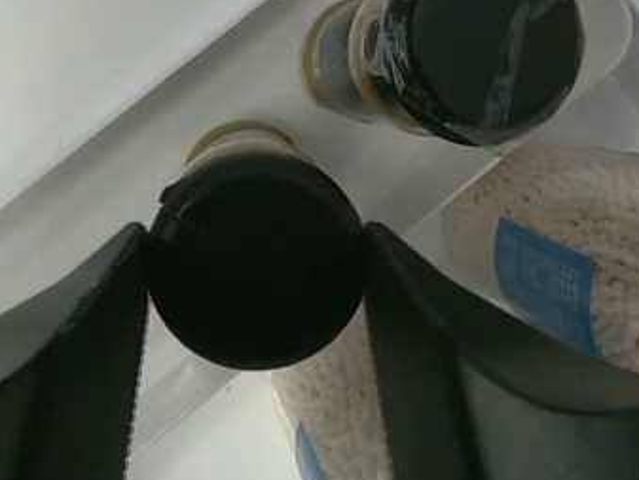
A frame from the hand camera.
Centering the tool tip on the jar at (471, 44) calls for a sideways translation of 41 mm to the right.
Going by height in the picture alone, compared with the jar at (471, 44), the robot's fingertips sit lower.
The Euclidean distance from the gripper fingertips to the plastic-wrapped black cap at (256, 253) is 17 mm.
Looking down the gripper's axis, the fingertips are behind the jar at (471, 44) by 23 mm.
